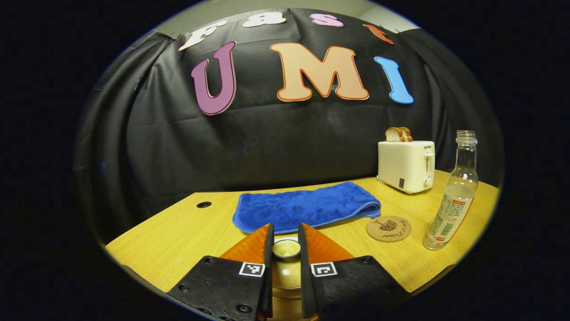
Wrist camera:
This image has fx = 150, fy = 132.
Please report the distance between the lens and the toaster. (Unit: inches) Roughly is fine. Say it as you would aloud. eleven inches
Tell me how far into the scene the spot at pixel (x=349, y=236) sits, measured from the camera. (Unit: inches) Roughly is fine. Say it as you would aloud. eight inches
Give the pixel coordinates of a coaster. (x=389, y=228)
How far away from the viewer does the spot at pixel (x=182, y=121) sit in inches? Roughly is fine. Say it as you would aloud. nineteen inches
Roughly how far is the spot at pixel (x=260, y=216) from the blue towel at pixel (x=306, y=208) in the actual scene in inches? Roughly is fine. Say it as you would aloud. four inches
